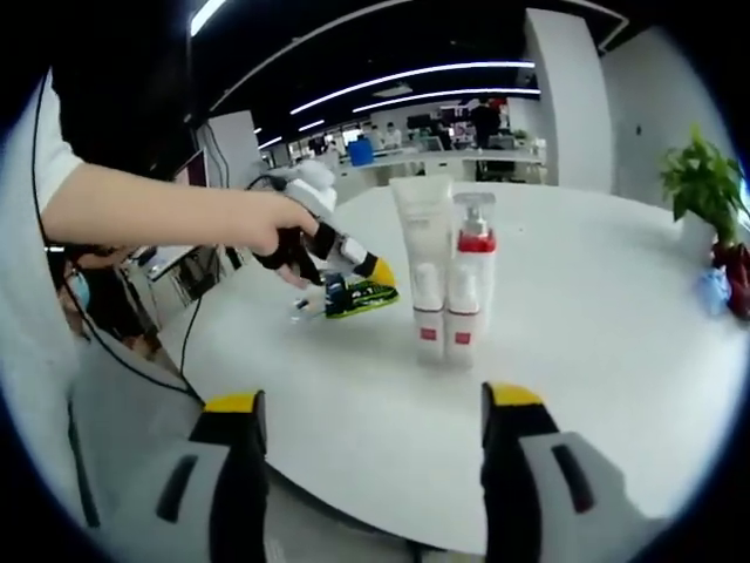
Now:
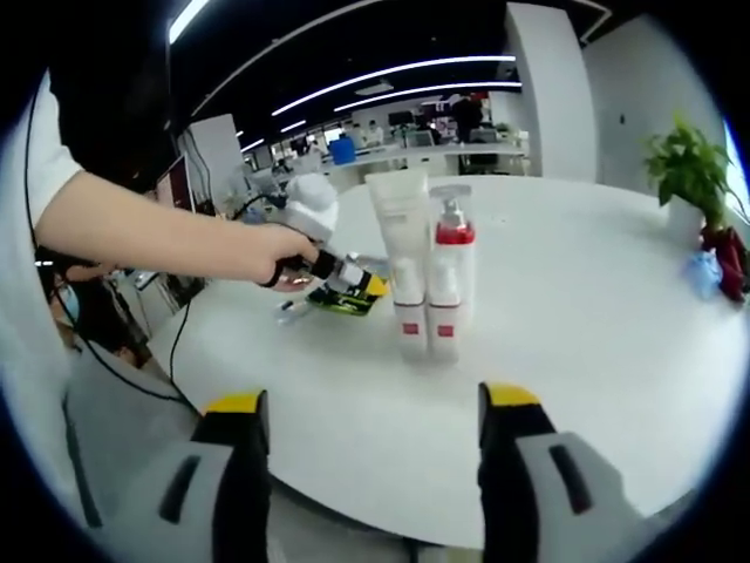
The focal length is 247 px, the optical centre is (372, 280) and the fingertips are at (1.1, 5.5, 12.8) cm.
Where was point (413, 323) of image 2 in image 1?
[431, 328]
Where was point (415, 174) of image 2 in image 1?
[440, 179]
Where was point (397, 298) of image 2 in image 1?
[417, 303]
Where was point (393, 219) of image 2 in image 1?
[415, 224]
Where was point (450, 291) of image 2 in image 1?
[470, 298]
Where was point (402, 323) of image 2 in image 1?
[420, 328]
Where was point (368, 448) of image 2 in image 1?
[377, 450]
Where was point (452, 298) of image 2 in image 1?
[472, 306]
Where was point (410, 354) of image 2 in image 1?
[426, 359]
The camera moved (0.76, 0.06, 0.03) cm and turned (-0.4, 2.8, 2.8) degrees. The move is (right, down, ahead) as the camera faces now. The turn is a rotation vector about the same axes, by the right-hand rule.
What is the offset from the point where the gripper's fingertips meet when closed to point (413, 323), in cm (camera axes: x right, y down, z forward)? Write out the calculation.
In image 1: (431, 328)
Lens distortion: small
Without the rotation = (431, 328) rotated by (0.4, -2.8, -2.8) degrees = (421, 323)
Parallax in x = 421 − 413 = 8 px, too small to triangulate
Depth by eye ≈ 22.3 cm
Right of the camera = (x − centre x) × depth / focal length = (413 − 372) × 22.3 / 247 = 3.7 cm
Down from the camera = (y − centre y) × depth / focal length = (323 − 280) × 22.3 / 247 = 3.9 cm
From the fingertips = (right, down, depth) − fingertips = (3.7, 3.9, 22.3) − (1.1, 5.5, 12.8) = (2.6, -1.6, 9.5) cm
Would the fingertips close on that exact spot? no
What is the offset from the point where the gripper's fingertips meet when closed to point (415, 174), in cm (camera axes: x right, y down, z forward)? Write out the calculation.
In image 1: (440, 179)
Lens distortion: small
Without the rotation = (440, 179) rotated by (0.4, -2.8, -2.8) degrees = (422, 175)
Parallax in x = 422 − 415 = 7 px, too small to triangulate
Depth by eye ≈ 20.9 cm
Right of the camera ≈ 3.9 cm
Down from the camera ≈ -9.7 cm
From the fingertips = (right, down, depth) − fingertips = (3.9, -9.7, 20.9) − (1.1, 5.5, 12.8) = (2.8, -15.2, 8.1) cm
Would the fingertips close on that exact spot? no
